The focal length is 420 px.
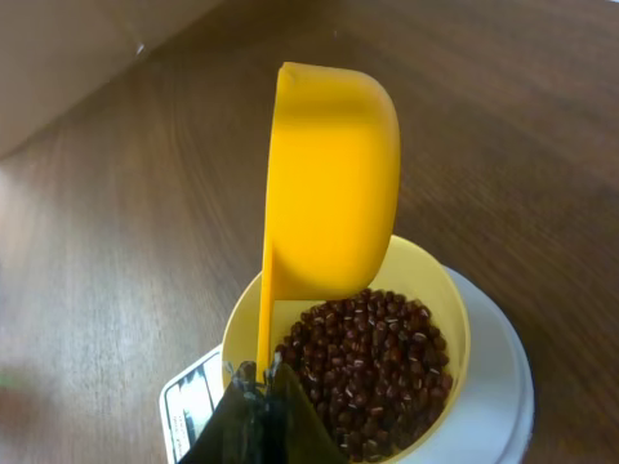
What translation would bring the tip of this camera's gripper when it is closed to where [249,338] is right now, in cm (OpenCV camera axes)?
(-2.4, 2.4, 13.3)

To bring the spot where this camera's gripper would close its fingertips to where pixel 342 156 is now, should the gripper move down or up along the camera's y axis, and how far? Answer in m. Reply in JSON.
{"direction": "up", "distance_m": 0.052}

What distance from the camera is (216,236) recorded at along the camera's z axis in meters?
0.400

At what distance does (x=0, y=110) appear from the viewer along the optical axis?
756mm

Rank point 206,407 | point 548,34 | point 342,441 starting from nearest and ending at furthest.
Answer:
point 342,441
point 206,407
point 548,34

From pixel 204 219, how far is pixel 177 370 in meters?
0.158

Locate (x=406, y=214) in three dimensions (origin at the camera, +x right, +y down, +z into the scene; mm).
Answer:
(74, -13, 331)

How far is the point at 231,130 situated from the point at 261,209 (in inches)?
6.19

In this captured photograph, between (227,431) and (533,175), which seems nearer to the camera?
(227,431)

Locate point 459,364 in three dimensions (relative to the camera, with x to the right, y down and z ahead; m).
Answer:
(0.061, 0.054, 0.178)

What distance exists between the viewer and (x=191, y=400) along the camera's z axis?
0.281m

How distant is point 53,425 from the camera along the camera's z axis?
1.104ft

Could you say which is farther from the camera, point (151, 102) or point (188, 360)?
point (151, 102)

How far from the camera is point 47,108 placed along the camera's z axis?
0.793 meters

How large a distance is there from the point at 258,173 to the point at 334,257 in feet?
1.137

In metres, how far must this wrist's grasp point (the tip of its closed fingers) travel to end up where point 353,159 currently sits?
0.055

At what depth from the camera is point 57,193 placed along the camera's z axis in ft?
1.967

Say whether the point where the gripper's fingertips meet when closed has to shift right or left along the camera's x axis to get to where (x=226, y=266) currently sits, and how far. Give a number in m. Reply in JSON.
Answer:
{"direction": "left", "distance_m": 0.066}

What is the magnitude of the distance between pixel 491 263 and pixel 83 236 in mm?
454

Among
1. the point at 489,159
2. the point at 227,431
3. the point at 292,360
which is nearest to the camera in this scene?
the point at 227,431

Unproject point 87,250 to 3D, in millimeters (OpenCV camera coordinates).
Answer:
(-266, 22, 476)

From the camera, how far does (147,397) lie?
31.8 cm

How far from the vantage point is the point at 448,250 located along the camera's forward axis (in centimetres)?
29.9

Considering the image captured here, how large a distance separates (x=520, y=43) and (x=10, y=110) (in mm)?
861

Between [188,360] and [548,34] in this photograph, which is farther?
[548,34]

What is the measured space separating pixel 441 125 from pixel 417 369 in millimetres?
238

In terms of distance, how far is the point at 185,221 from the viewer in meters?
0.434
